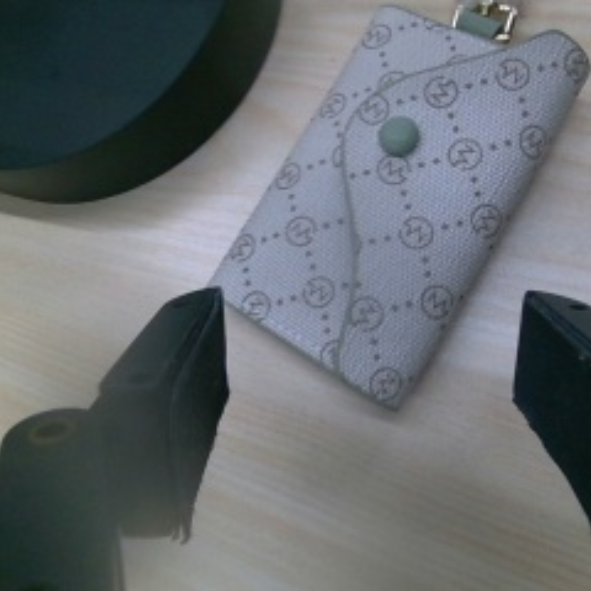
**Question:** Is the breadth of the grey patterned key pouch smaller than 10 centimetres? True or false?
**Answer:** True

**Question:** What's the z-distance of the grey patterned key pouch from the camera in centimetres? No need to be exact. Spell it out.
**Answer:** Fourteen centimetres

